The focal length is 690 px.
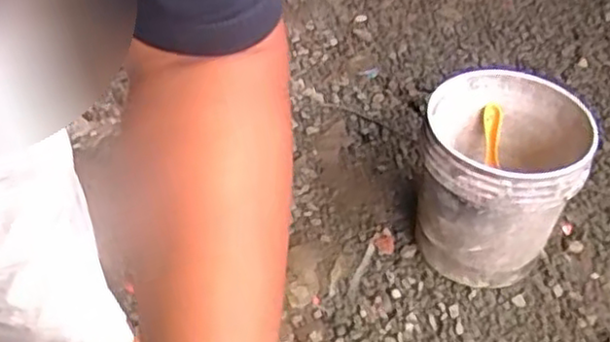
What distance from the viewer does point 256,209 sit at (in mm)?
362

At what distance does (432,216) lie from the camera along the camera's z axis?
126.3 centimetres

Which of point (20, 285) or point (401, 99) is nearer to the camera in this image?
point (20, 285)

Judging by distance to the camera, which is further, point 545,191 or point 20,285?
point 545,191

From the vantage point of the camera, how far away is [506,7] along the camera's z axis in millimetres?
2068

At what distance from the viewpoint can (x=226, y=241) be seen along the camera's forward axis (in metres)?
0.343

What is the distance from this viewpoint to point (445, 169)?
3.791 feet

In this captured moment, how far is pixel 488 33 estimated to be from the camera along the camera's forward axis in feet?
6.412

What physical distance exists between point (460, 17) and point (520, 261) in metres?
0.951

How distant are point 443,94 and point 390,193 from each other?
0.291 meters

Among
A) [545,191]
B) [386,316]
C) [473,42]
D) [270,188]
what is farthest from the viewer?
[473,42]

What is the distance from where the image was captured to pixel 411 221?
4.741 ft

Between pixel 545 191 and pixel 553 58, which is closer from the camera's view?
pixel 545 191

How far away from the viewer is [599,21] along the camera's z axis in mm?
2027

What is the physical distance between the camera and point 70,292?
0.645 meters

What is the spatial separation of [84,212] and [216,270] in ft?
1.205

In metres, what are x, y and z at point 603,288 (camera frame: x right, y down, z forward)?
(0.577, 0.227, 1.333)

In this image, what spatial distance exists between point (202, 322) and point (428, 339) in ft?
3.235

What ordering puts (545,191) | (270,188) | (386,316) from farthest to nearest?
(386,316)
(545,191)
(270,188)

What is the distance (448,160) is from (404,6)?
1.001m

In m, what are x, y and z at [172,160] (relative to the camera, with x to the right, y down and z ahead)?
(-0.070, -0.005, 0.367)

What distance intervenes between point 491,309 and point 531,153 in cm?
32.1

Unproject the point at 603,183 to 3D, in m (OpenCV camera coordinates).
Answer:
(0.665, 0.027, 1.540)
